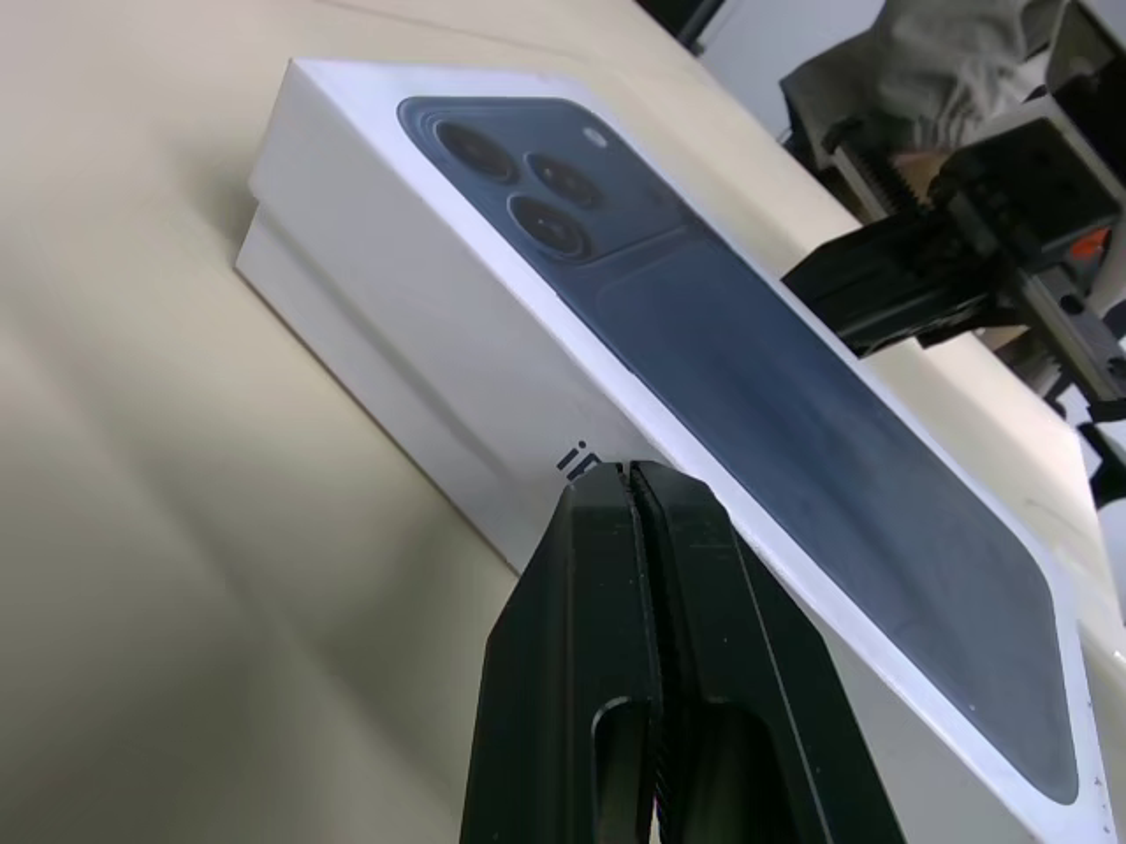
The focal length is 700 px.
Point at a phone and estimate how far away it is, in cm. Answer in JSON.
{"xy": [877, 510], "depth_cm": 13.0}
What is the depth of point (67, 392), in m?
0.10
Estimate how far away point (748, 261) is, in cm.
17.1
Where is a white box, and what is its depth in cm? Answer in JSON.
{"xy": [400, 271], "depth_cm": 10.9}
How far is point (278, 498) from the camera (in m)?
0.11
